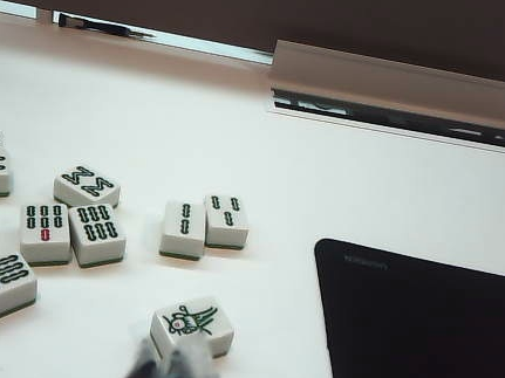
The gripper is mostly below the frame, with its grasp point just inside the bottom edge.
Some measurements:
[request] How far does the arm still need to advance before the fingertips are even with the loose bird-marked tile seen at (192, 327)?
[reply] Approximately 17.2cm
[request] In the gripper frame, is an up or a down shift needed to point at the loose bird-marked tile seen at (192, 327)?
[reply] Down
